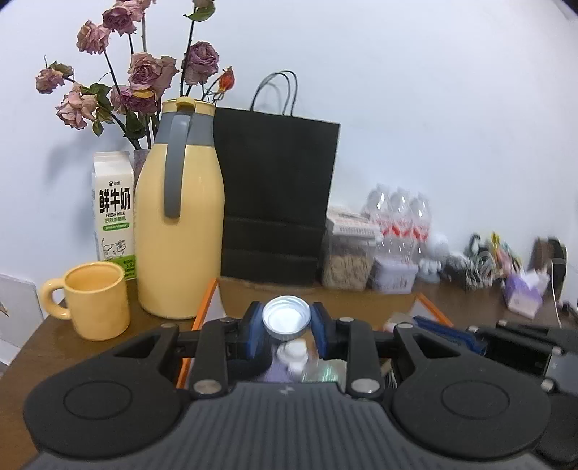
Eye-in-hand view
Question: which is nearer, the point at (306, 29) or the point at (164, 77)
Answer: The point at (164, 77)

Question: In this picture, how far from the camera is the point at (129, 276)? No need to be exact.
Answer: 445 mm

Question: From the camera, how far is the point at (376, 218)? No need to be exact.
Answer: 609 mm

Question: Estimate the true distance between the point at (164, 77) and the point at (376, 218). No need to be exact.
Answer: 526 mm

